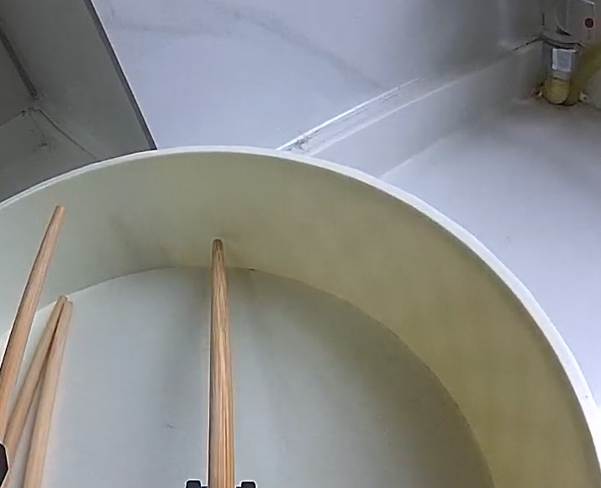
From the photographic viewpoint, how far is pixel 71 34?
20.8 cm

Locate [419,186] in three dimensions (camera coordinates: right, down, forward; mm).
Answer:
(66, -34, 284)

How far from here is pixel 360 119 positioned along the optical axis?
27.2 cm

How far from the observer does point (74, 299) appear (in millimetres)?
224

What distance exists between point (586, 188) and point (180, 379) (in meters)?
0.246

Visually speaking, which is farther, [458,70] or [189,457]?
[458,70]

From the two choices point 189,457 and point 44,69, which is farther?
point 44,69

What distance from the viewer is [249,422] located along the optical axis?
169mm

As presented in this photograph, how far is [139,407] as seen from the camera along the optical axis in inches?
7.02

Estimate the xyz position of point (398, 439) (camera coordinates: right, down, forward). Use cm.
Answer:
(3.3, 6.2, 15.8)

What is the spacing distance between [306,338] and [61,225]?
11.3 centimetres

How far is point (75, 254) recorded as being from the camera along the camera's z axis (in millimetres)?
218

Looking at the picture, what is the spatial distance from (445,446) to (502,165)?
0.191 meters

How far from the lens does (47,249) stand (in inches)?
7.59

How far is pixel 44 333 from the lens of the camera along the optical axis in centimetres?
20.7

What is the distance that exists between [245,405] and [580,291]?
163mm

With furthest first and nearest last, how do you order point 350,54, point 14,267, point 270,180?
point 350,54 > point 14,267 > point 270,180

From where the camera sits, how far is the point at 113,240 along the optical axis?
0.218 m

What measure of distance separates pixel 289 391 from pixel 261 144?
124 millimetres

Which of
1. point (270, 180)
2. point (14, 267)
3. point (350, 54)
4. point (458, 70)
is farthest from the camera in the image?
point (458, 70)

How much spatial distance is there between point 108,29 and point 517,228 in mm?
207

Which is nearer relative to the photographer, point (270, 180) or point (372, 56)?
point (270, 180)

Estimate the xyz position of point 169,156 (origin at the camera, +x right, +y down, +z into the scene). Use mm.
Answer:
(-49, -35, 195)
